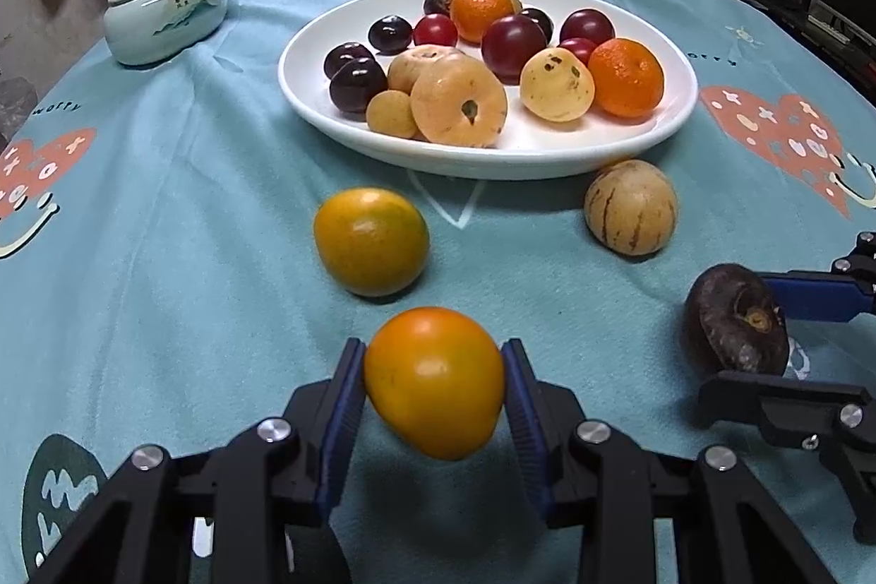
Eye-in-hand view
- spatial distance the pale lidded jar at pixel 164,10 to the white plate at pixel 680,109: 0.411 metres
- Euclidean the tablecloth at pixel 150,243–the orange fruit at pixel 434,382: 0.160 metres
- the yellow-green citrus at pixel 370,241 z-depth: 0.144 metres
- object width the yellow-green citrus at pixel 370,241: 0.039 metres
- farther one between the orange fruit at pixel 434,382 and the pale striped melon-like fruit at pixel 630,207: the pale striped melon-like fruit
